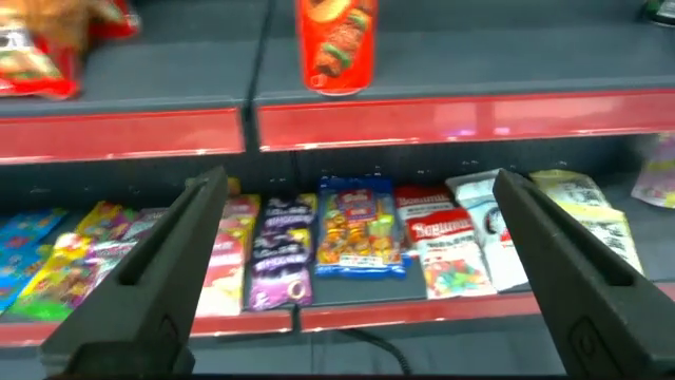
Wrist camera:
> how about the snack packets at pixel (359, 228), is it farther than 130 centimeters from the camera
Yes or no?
no
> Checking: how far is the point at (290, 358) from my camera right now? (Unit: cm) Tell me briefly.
I'd say 93.1 centimeters.
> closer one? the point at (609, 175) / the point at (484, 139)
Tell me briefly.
The point at (484, 139) is nearer.
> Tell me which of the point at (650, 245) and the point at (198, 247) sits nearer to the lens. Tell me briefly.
The closer one is the point at (198, 247).
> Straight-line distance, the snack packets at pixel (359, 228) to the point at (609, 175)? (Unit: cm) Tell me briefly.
About 63.1 centimeters apart.
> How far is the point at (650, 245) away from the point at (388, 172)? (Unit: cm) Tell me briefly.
roughly 54.5 centimeters
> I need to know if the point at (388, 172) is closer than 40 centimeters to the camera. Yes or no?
no
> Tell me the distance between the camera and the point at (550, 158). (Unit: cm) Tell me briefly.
Close to 80.2 centimeters.
